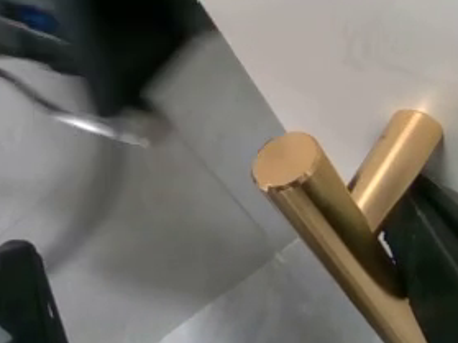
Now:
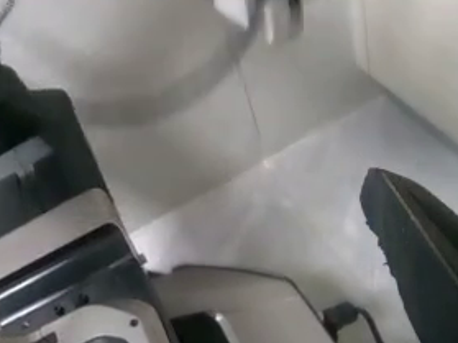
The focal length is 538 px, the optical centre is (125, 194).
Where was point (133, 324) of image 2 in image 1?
out of view
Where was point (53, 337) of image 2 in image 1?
out of view
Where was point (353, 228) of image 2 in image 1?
hidden
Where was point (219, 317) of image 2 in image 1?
out of view
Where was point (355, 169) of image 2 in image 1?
hidden
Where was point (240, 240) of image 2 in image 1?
[300, 342]
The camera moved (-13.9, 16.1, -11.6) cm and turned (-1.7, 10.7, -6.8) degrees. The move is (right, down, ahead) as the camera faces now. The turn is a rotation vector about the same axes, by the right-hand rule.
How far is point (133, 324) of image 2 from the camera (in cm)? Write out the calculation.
In image 1: out of view, so can't triangulate
Depth ≈ 45.9 cm
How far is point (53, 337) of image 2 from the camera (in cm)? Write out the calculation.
In image 1: out of view, so can't triangulate
Depth ≈ 48.1 cm
